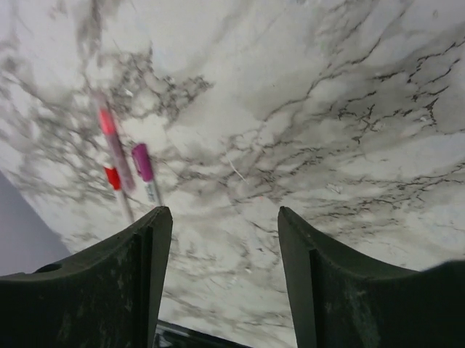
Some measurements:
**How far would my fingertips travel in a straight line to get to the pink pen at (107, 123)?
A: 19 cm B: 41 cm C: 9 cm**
A: 19 cm

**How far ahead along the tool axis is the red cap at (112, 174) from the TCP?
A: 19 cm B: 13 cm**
B: 13 cm

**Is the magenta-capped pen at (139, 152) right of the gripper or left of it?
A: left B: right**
A: left

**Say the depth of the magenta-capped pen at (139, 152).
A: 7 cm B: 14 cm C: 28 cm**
C: 28 cm

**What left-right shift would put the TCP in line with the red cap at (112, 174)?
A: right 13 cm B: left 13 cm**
B: left 13 cm

